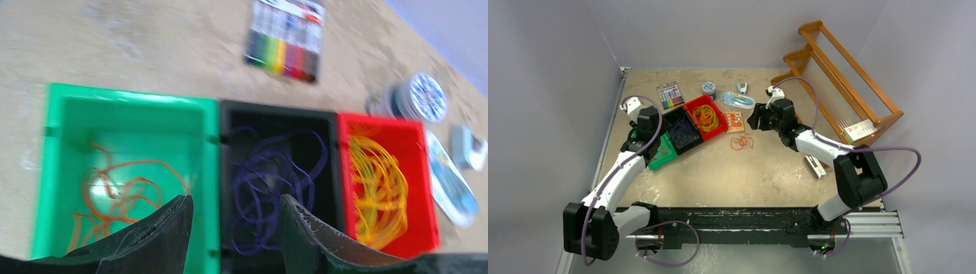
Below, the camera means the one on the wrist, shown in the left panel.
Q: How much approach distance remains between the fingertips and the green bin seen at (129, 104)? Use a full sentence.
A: Measured along the approach axis, the fingertips are short of the green bin seen at (129, 104) by 8.6 cm.
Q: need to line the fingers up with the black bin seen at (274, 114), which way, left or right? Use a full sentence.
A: Relative to the gripper, the black bin seen at (274, 114) is on the right.
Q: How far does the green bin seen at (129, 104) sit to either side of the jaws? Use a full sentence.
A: The lateral move that lines the hand up with the green bin seen at (129, 104) is 8.4 cm to the left.
